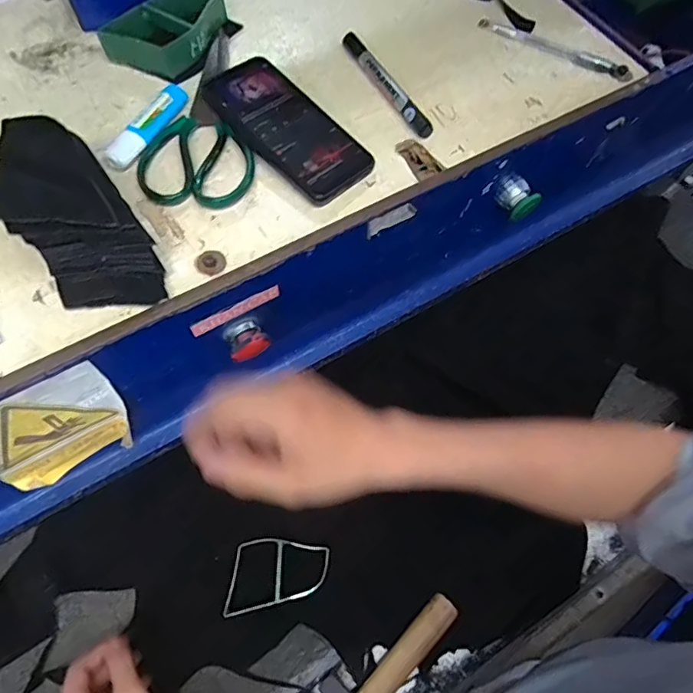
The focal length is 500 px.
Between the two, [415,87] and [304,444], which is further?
[415,87]

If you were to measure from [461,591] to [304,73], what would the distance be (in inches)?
23.55

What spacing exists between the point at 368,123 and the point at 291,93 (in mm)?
76

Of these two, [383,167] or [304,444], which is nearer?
[304,444]

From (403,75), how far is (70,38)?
331 millimetres

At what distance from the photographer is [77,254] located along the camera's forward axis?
0.348m

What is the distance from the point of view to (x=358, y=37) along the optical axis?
506 mm

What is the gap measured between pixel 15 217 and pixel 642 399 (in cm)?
75.1

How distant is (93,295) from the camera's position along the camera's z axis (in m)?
0.376

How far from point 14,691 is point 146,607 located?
14.0 centimetres

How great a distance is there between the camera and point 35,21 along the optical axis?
0.502 m

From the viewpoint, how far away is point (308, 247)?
40.6cm

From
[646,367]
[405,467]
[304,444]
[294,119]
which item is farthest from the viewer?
[646,367]

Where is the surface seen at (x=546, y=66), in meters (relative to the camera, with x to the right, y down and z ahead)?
(0.207, -0.290, 0.517)

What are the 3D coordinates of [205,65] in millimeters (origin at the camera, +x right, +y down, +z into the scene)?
(-136, -269, 479)

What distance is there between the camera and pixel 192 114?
1.506 ft

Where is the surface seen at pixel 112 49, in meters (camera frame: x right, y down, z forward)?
(-0.220, -0.279, 0.469)

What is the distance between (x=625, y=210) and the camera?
74.0 cm

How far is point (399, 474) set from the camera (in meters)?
0.362

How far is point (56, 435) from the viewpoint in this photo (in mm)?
428

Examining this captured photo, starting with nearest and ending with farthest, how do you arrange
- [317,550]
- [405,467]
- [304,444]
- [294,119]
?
[304,444] → [405,467] → [294,119] → [317,550]

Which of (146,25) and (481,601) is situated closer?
(146,25)

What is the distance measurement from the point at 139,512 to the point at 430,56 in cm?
58.6
